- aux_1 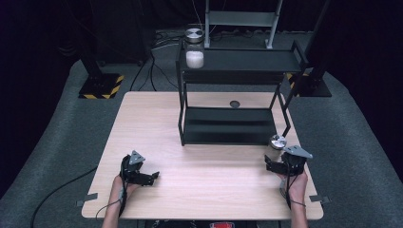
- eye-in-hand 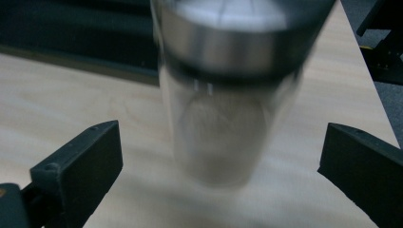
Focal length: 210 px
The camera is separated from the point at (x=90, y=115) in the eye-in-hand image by 19 centimeters.
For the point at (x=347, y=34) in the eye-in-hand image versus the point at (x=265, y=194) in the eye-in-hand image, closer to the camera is the point at (x=265, y=194) in the eye-in-hand image.
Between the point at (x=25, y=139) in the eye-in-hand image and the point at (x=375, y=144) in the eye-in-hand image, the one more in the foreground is the point at (x=375, y=144) in the eye-in-hand image.
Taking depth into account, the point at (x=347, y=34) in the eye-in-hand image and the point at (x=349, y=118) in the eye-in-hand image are 19 centimeters apart.
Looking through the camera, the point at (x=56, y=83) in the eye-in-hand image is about 21 centimeters away.
